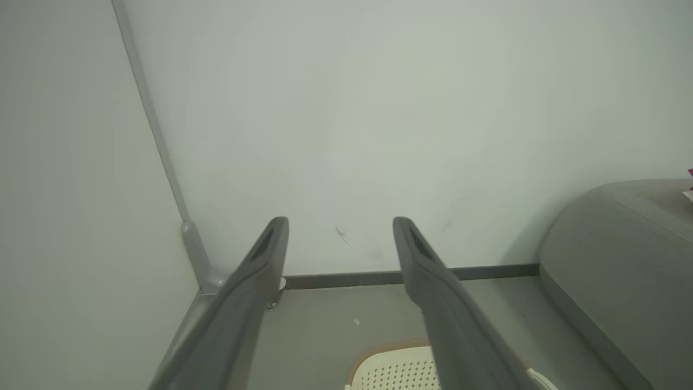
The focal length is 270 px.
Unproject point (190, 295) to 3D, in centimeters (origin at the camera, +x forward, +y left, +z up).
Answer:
(58.0, 34.1, -23.2)

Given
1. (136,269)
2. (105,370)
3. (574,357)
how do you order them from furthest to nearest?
(574,357), (136,269), (105,370)

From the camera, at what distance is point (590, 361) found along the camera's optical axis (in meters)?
0.530

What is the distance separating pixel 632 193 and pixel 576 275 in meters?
0.195

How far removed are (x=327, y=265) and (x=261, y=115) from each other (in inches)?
15.78

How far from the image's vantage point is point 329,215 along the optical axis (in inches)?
24.24

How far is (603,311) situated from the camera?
0.484 metres

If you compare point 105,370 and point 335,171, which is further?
point 335,171

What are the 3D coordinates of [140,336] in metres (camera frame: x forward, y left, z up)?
(0.424, 0.338, -0.241)

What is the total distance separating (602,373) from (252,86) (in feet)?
2.909

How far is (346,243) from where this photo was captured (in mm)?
660

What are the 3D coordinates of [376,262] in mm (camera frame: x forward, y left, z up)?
(695, -79, -189)

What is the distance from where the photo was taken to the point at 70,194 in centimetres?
31.4

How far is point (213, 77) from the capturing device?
46.0cm

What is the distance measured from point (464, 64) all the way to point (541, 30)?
14.4cm

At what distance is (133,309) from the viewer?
1.359 feet

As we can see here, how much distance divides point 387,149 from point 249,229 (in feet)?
1.189

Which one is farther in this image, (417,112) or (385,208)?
(385,208)

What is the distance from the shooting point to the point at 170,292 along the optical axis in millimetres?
513

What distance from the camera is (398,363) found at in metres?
0.441

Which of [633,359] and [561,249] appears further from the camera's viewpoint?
[561,249]

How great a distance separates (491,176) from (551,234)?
0.219 metres

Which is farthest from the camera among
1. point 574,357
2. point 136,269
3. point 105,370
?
point 574,357
